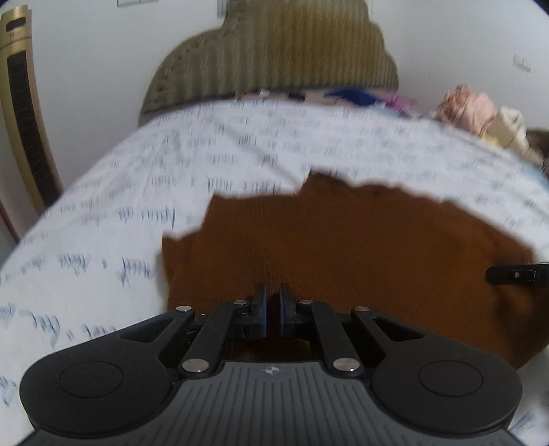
**Tell me if the surface at [289, 306] is nearer to the camera than 5.2cm. Write 1 for yes and 0 for no.**
0

**If you measured from the camera, would the brown garment at [343, 254] or the surface at [298, 166] be closer?**
brown garment at [343, 254]

**Find out if the surface at [304, 397] is farther than 6cm from the camera
Write 1 for yes and 0 for no.**
0

**Depth to the surface at [456, 305], please. Give it in centimeters. Number only.**
16.7

**Can you measure the surface at [289, 306] to the brown garment at [343, 254]? Give it in centimeters. Number only.**
12.0

**Using depth, how far is the surface at [329, 251] from the surface at [113, 92]? Give it in centimeters. Number only.**
101.4

**how about the surface at [113, 92], is it farther than 40cm from the camera
Write 1 for yes and 0 for no.**
1

**If you measured straight from the surface at [304, 397] to the surface at [298, 166] with a ruler, what would you get? Give it in centimeters. Number only.**
33.2

